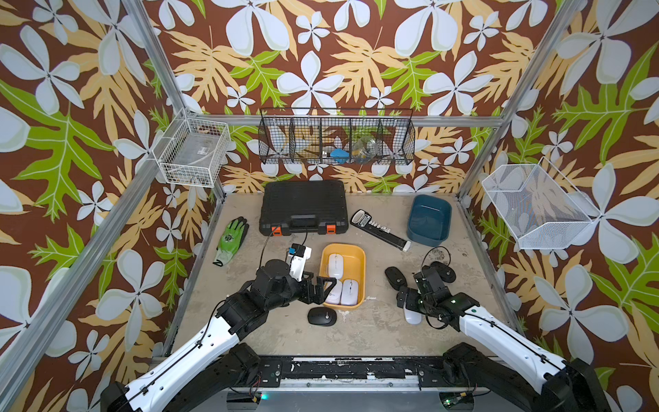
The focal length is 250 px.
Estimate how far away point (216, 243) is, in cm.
105.0
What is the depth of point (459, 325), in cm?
58.4
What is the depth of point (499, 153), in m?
1.007
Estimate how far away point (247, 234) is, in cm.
107.5
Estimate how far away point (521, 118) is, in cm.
88.8
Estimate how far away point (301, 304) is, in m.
0.898
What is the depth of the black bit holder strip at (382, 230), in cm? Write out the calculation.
Real span ≈ 27.2 cm
Opposite edges: (353, 215), (410, 244)
Span in the image = sqrt((410 - 353)^2 + (244 - 215)^2) = 64 px
Distance = focal length * real span / span in the image = 250 * 27.2 / 64 = 106.2 cm
